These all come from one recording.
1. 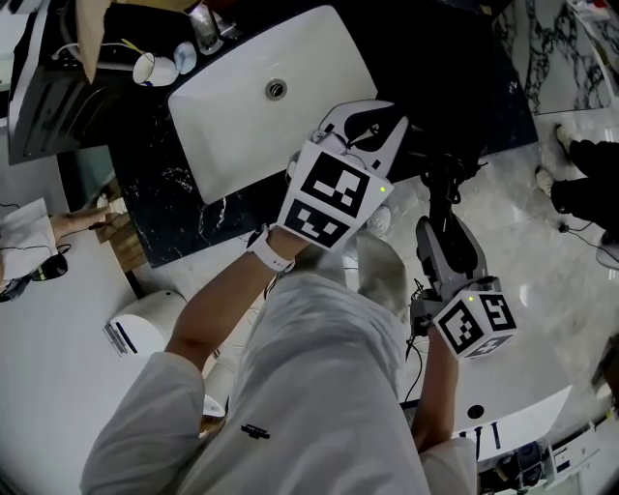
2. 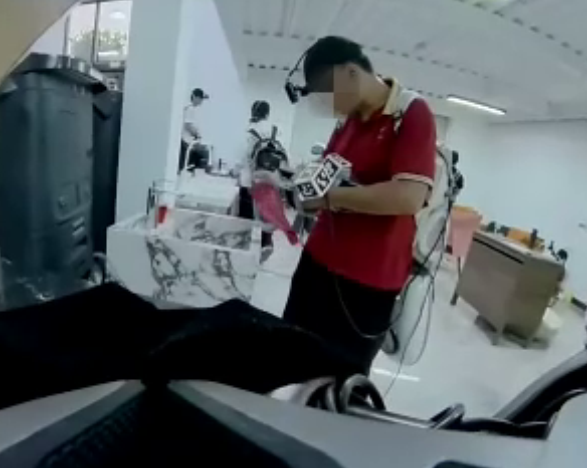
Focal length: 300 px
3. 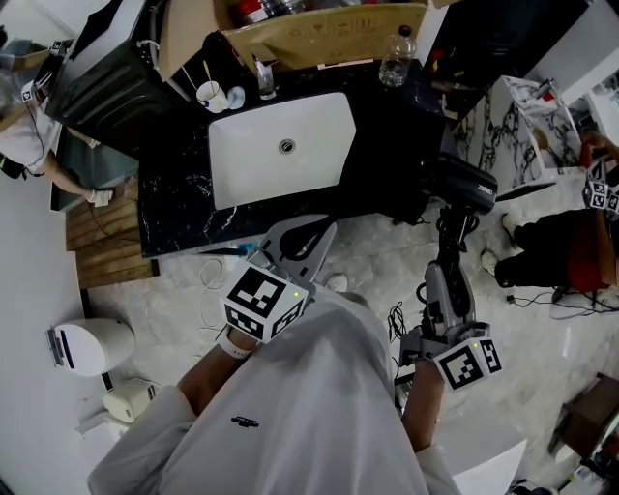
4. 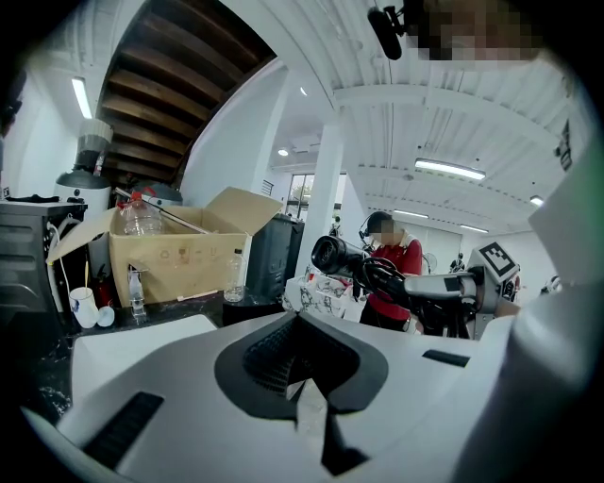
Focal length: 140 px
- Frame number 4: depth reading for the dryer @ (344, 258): 232 millimeters.
